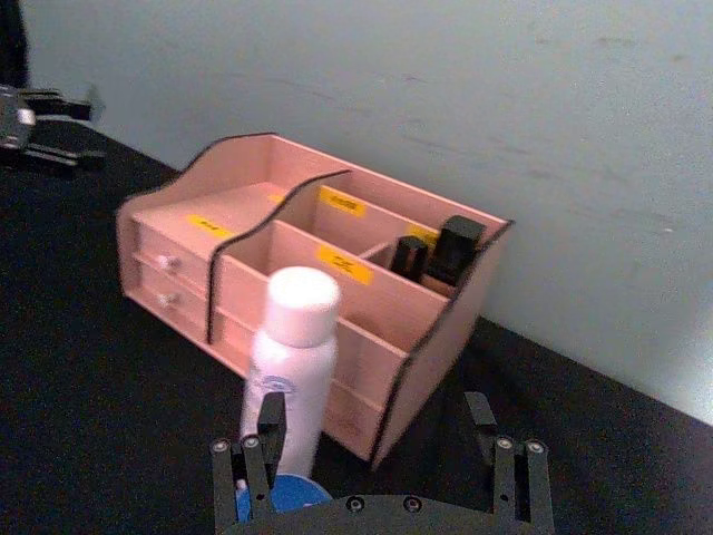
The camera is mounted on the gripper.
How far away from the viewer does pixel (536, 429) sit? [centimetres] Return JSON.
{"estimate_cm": 35.2}
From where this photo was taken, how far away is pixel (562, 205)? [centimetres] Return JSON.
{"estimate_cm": 42.7}
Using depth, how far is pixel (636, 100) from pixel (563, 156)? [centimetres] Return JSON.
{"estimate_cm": 7.1}
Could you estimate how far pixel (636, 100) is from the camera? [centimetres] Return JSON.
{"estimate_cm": 36.9}
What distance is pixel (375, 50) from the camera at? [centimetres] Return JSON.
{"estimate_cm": 47.9}
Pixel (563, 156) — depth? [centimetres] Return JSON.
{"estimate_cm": 41.3}
